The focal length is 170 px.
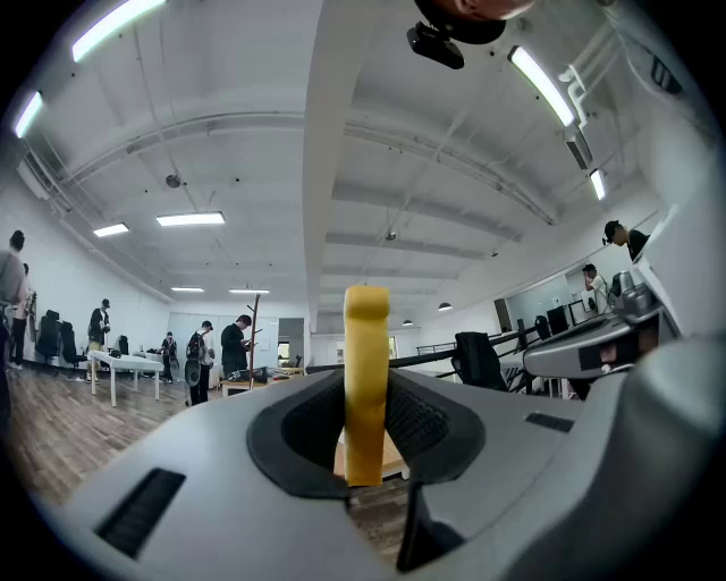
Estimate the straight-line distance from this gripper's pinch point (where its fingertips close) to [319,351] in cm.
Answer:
747.8

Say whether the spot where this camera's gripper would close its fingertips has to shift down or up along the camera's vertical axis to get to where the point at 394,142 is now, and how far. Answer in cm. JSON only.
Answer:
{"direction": "up", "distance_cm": 191.5}

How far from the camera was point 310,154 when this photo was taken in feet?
2.703

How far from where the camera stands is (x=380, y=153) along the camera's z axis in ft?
7.000

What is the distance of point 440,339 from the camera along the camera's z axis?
6509 mm

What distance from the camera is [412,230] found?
3.981 meters

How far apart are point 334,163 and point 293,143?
170.8cm

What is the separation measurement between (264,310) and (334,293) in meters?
2.741

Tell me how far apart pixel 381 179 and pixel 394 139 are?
2.816 feet

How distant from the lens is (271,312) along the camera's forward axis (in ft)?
18.419

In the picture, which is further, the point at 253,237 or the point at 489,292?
the point at 489,292

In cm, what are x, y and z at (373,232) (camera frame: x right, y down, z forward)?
(27.8, -136.5, 399.0)

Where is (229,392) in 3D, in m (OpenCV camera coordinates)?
(-1.606, 1.256, 1.585)

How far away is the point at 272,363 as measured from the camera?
516.8 cm

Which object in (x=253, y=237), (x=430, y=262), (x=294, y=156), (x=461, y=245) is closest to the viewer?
(x=294, y=156)

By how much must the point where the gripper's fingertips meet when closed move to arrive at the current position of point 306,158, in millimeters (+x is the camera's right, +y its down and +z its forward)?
(-333, -822, 730)

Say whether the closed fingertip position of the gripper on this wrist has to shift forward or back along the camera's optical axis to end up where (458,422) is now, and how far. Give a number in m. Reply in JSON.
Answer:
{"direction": "back", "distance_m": 0.061}

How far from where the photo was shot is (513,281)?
4.986 metres

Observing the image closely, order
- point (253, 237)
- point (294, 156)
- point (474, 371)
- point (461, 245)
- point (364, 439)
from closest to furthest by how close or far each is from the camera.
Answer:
point (364, 439) < point (474, 371) < point (294, 156) < point (253, 237) < point (461, 245)

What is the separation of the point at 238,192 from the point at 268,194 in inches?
21.29

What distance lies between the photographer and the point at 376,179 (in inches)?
101.59

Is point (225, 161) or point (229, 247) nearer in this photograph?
point (225, 161)

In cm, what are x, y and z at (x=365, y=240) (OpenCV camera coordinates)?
(9.2, -123.4, 422.3)

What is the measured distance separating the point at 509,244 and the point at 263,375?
7296 mm

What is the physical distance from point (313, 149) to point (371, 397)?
45.13 inches

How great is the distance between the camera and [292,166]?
2170 mm
